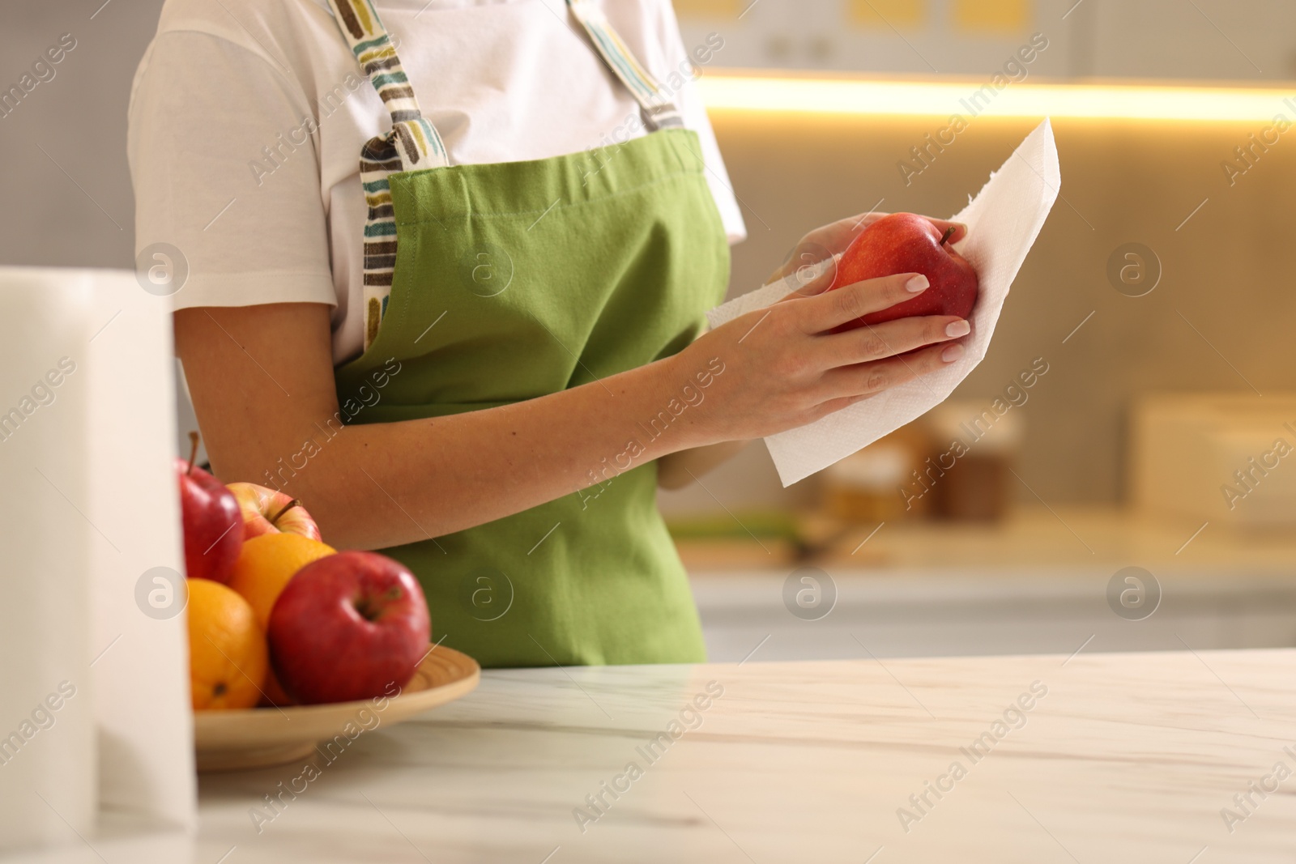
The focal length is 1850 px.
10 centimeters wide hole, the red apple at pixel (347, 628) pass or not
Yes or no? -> yes
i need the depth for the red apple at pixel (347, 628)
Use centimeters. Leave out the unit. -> 83.6
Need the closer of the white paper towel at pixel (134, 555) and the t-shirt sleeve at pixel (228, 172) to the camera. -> white paper towel
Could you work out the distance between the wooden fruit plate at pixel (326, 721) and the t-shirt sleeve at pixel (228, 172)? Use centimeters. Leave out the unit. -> 52.6
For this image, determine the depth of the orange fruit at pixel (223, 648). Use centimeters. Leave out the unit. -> 82.2
